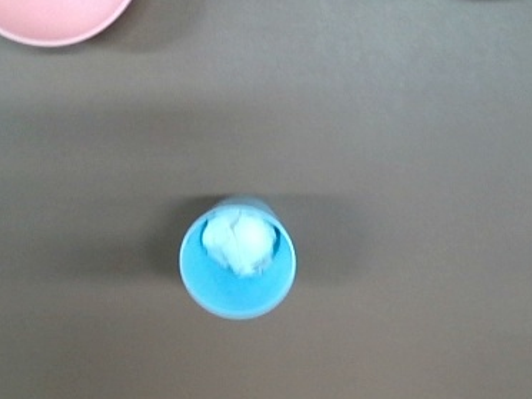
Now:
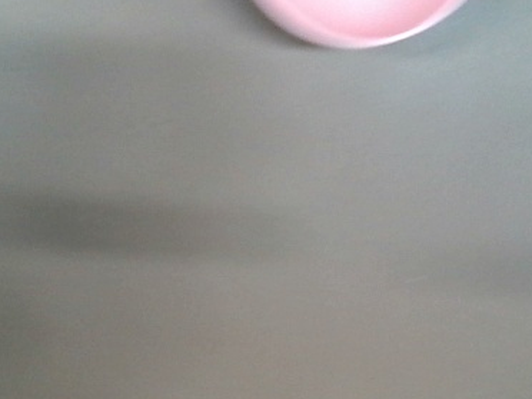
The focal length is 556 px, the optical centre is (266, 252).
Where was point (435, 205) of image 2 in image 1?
[196, 181]
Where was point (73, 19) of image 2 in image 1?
out of view
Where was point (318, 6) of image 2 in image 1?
[38, 21]
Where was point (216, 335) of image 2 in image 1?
[35, 314]
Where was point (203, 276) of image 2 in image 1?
[13, 262]
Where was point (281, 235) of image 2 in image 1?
[69, 220]
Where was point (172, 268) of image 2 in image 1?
out of view
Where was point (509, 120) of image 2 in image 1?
[242, 100]
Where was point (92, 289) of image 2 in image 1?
out of view
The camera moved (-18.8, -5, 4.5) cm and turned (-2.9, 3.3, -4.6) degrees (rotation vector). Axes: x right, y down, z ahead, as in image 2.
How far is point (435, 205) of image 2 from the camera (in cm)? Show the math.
Same point in image 1: (196, 181)
Lens distortion: small
With the camera's turn undone = (196, 181) rotated by (2.9, -3.3, 4.6) degrees = (170, 145)
Shift in x = 170 - 435 = -265 px
Pixels from centre = 170 - 266 = -96 px
Depth = (focal length * move right - pixels from centre * move ahead) / shift = (556 * (-18.8) - (-96) * 4.5) / (-265) = (-10452.8 - (-432)) / (-265) = -10020.8 / (-265) = 37.8 cm
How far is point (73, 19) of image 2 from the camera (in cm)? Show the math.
Same point in image 1: out of view, so can't triangulate
Depth ~ 33.2 cm
